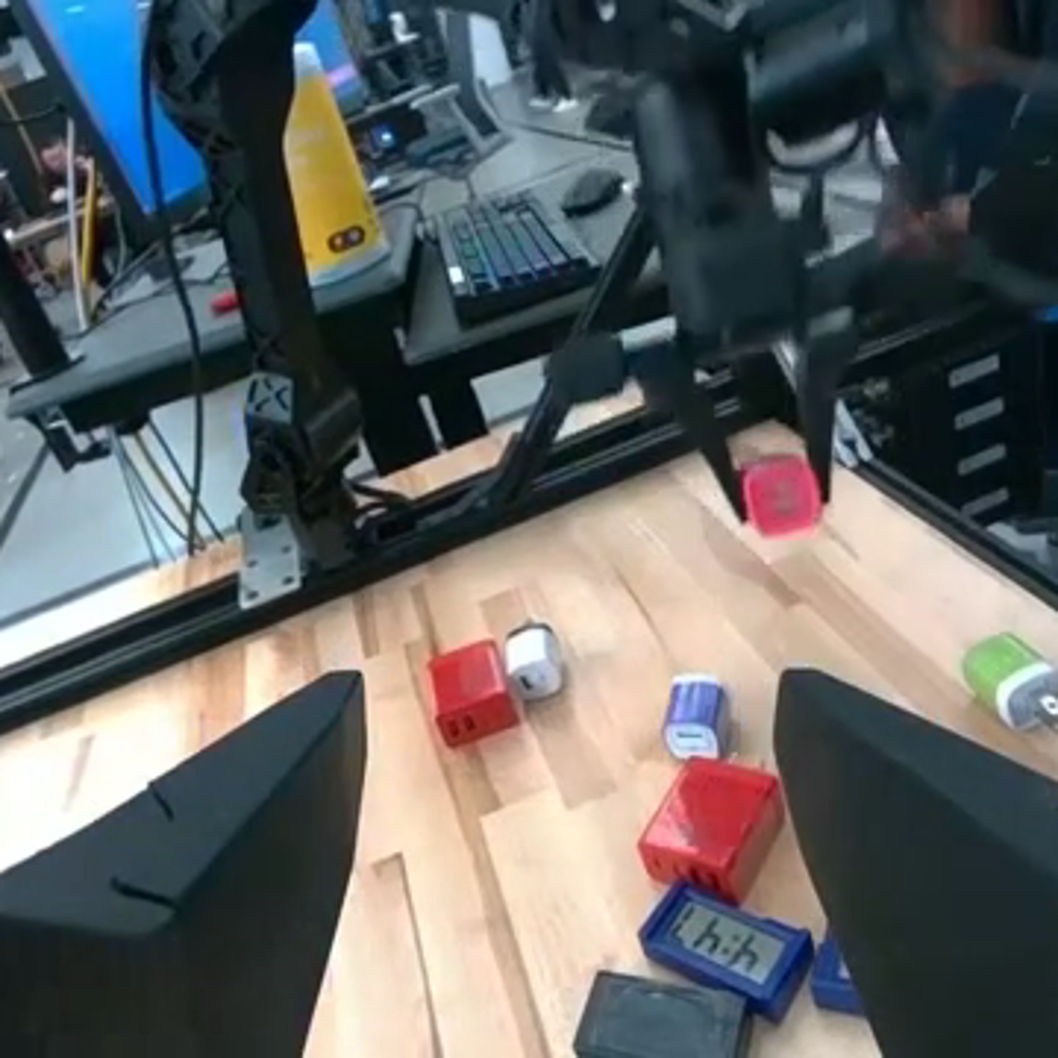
**Question:** I need the 3D location of the red charger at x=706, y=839 in the camera's coordinate frame (x right, y down, z forward). What is it in cm?
**Answer:** (9.3, 13.0, 41.0)

